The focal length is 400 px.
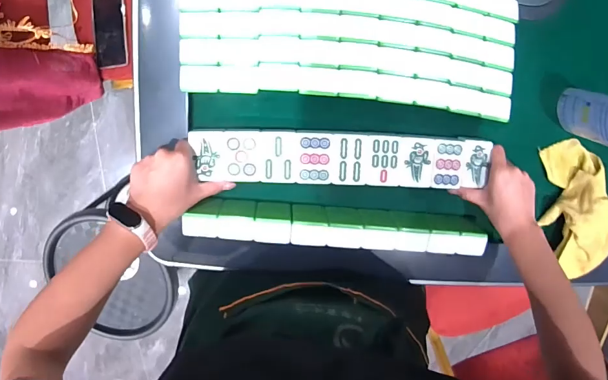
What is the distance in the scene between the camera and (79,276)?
0.336 m

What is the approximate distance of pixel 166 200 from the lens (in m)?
0.414

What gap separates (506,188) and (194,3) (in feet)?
1.350

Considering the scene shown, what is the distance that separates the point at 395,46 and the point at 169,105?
10.72 inches

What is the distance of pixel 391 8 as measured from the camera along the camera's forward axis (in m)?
0.391

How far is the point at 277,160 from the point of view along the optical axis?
0.462 m

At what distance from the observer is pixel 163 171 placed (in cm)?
41.2

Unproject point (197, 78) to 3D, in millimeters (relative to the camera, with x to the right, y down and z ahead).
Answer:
(-110, -121, 403)

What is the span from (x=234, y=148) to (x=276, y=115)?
6.5 centimetres

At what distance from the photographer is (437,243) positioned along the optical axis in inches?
18.48

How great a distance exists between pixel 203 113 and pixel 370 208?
0.801ft

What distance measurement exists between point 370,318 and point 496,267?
272mm

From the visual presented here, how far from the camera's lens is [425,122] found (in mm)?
476

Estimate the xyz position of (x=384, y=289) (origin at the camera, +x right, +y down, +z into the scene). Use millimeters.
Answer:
(116, 134, 535)

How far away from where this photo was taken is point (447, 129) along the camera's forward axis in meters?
0.479

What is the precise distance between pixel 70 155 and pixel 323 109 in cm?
113.7

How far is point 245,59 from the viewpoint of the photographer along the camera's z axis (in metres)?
0.401

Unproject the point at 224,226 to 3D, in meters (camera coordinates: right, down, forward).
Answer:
(-0.091, 0.042, 0.451)
